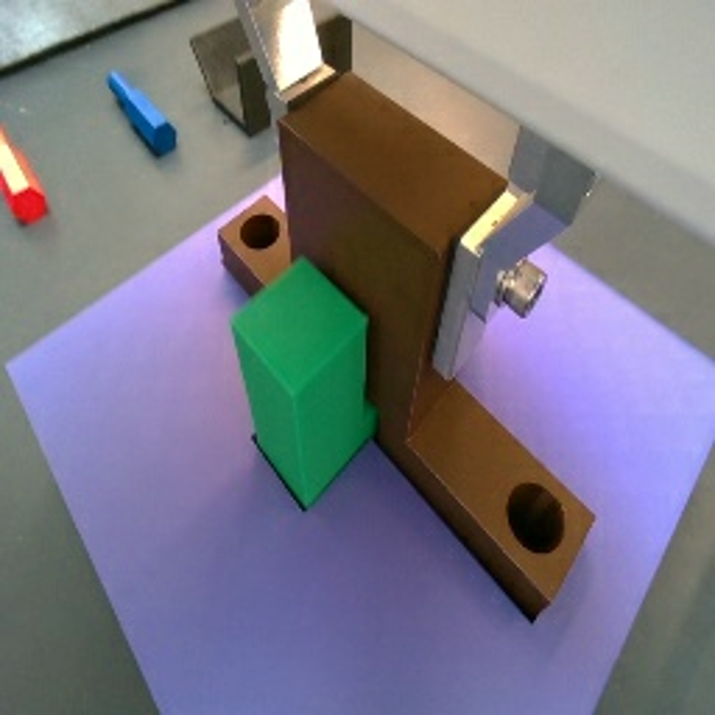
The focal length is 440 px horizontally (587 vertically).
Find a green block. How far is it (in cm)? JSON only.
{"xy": [300, 344], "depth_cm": 12.7}
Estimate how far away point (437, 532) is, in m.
0.16
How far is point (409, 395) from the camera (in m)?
0.15
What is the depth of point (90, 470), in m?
0.17
